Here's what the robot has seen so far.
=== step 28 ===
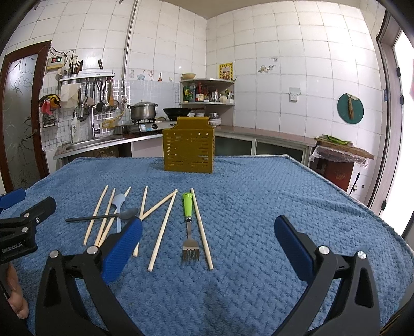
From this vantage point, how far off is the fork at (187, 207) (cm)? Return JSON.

{"answer_cm": 28.8}

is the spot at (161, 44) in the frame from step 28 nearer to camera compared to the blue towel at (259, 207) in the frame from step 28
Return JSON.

{"answer": false}

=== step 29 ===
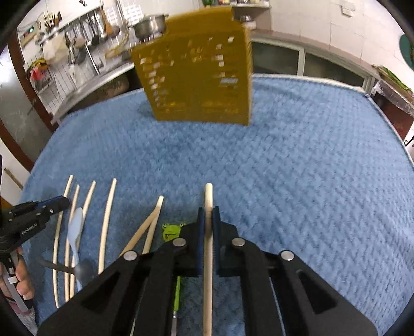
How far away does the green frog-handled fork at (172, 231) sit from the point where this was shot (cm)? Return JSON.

{"answer_cm": 13.3}

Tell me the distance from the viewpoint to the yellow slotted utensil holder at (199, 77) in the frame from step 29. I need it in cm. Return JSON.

{"answer_cm": 16.9}

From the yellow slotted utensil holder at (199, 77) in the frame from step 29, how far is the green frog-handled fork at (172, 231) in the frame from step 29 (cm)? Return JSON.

{"answer_cm": 17.2}

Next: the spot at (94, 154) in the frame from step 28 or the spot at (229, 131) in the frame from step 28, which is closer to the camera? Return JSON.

{"answer": "spot at (94, 154) in the frame from step 28"}

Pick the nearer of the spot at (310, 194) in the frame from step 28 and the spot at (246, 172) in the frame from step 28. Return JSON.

{"answer": "spot at (310, 194) in the frame from step 28"}

